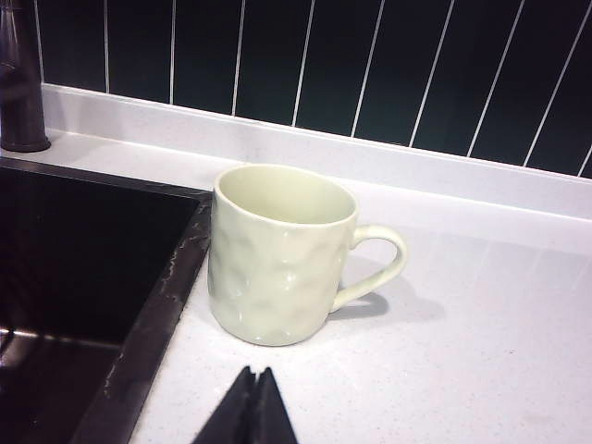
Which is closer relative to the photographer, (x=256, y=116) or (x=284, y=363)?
(x=284, y=363)

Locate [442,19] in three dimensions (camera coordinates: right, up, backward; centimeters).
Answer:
(16.2, 23.1, -48.6)

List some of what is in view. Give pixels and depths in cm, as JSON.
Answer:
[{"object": "pale cream-green dimpled mug", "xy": [281, 254], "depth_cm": 23.1}, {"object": "white counter", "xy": [462, 342], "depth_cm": 30.5}]

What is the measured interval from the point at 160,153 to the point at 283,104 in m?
0.166

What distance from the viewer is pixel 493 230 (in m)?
0.498

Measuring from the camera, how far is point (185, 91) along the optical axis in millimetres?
521

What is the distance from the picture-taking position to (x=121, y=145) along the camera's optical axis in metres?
0.530

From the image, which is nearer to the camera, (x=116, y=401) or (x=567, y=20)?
(x=116, y=401)

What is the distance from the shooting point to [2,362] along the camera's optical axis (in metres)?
0.443

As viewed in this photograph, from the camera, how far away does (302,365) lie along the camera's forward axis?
26.0 cm

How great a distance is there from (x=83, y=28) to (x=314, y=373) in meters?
0.471

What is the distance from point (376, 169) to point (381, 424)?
14.49 inches

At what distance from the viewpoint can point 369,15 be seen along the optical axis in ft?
1.586

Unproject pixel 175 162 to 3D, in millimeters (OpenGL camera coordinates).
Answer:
(-154, 71, -514)

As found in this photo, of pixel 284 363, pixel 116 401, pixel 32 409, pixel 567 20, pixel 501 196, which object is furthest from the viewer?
pixel 501 196

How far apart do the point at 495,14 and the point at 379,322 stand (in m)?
0.391

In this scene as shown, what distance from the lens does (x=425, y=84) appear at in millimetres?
518

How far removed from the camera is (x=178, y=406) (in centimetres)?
22.2
